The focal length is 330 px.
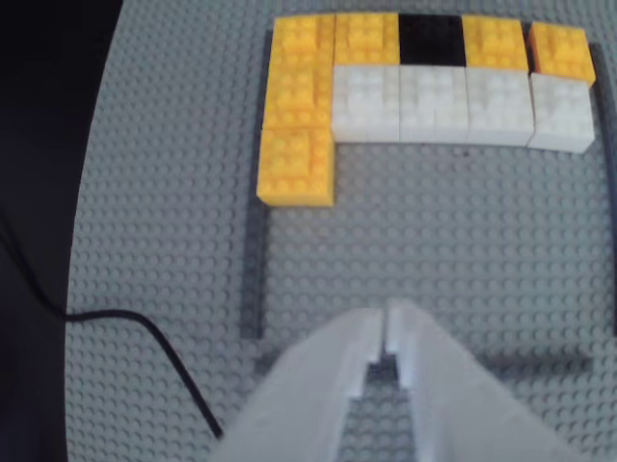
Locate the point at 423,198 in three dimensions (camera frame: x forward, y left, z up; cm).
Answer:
(15.0, -6.4, 2.4)

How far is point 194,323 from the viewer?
0.156 metres

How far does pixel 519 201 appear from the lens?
0.148 metres

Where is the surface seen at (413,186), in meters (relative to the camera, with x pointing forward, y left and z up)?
(0.150, -0.059, 0.030)

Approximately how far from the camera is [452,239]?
0.482ft

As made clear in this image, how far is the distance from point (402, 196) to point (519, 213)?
5.1cm

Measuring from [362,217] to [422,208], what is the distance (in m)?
0.027

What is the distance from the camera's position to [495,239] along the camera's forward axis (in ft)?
0.479

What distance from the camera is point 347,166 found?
152mm

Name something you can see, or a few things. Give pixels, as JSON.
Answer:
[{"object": "small orange-yellow studded LEGO cube", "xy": [296, 166]}]

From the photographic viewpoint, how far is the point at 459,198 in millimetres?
149

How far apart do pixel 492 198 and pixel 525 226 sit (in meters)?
0.018

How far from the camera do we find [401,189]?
0.150m

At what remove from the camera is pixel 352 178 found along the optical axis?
5.97 inches

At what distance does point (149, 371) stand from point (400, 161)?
152 millimetres
